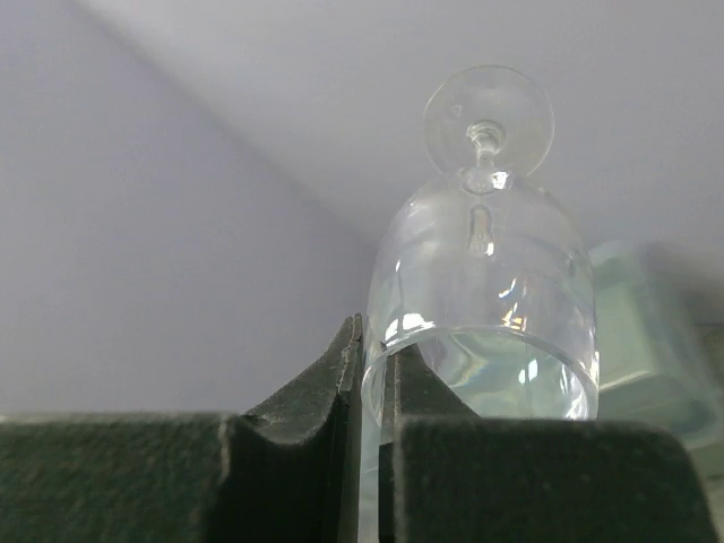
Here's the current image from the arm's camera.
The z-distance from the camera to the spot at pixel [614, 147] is 18.3 in.
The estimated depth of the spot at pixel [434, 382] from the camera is 3.7 in.
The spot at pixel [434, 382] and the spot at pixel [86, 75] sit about 31.0 in from each other.
